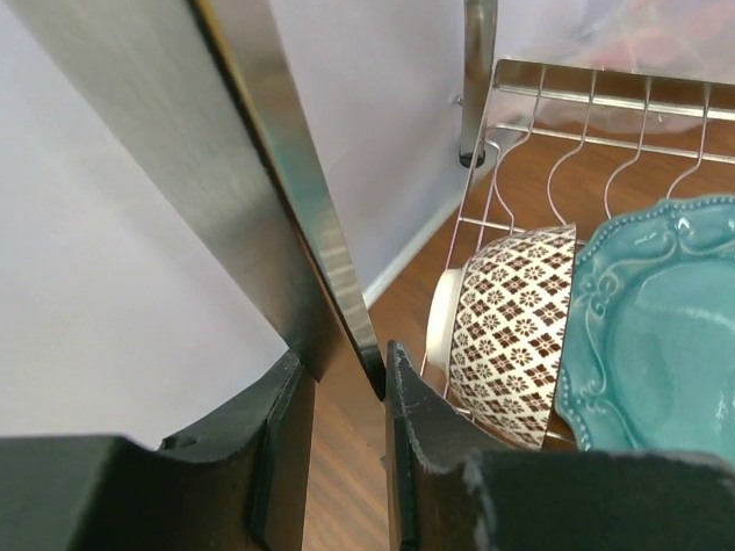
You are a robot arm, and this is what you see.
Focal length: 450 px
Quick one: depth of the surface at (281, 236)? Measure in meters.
0.073
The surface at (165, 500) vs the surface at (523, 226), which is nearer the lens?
surface at (165, 500)
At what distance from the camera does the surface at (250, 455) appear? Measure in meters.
0.066
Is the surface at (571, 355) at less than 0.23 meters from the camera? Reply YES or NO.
NO.
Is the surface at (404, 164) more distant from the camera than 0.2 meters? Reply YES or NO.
YES.
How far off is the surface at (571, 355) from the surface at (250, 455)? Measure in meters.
0.290
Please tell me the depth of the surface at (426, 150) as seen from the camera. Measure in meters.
0.368
